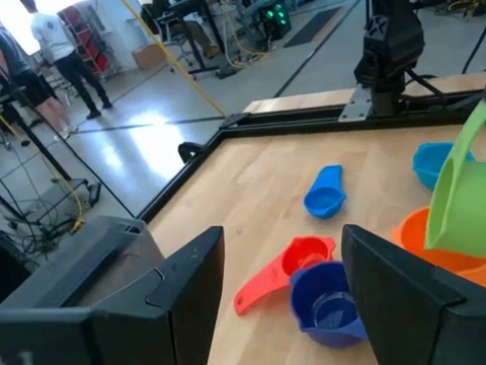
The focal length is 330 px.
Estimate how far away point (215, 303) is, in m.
0.087
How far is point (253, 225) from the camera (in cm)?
50.2
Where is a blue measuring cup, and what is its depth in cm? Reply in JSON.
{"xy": [323, 304], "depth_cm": 34.1}
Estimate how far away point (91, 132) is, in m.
4.712
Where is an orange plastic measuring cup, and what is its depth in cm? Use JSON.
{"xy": [309, 249], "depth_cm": 38.9}
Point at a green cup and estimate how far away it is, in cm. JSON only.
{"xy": [476, 207], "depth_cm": 23.3}
